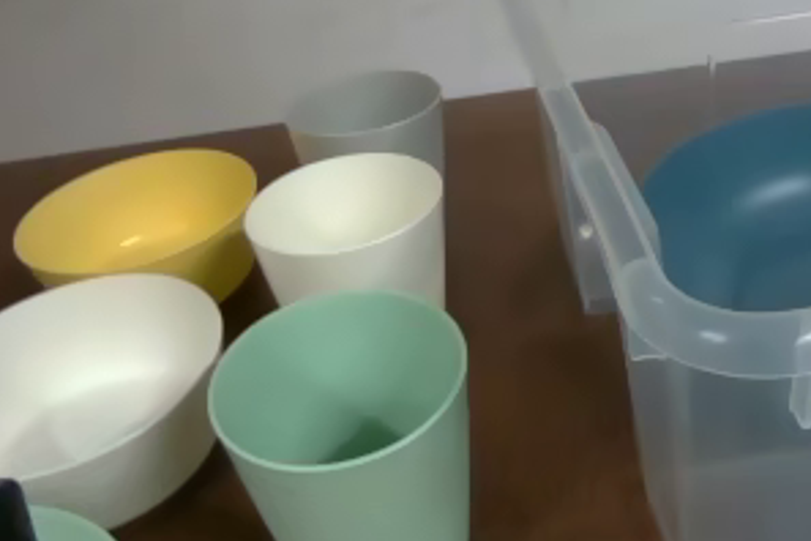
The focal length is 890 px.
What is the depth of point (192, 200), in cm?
48.1
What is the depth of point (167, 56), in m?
0.591
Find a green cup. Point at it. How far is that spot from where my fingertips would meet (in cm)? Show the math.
Where the fingertips would meet: at (465, 523), depth ≈ 9.5 cm
Green cup: at (339, 408), depth ≈ 29.7 cm
Forward = object depth - fingertip depth = 29.7 - 9.5 = 20.2 cm
Right of the fingertips ≈ -4.4 cm
Down from the fingertips ≈ 3.3 cm
Straight-line distance = sqrt(forward^2 + right^2 + down^2) = sqrt(20.2^2 + (-4.4)^2 + 3.3^2) = 20.9 cm
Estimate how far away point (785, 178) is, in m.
0.412
